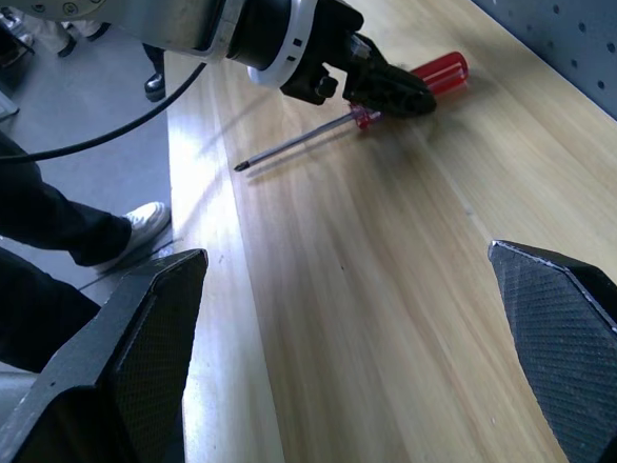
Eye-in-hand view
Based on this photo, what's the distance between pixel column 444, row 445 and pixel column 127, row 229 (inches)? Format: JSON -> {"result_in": 46.5}
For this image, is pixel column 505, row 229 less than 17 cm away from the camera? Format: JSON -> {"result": false}
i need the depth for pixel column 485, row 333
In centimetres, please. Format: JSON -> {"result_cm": 19.5}
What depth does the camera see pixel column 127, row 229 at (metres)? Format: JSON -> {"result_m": 1.201}
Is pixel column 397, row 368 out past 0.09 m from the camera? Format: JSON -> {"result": true}
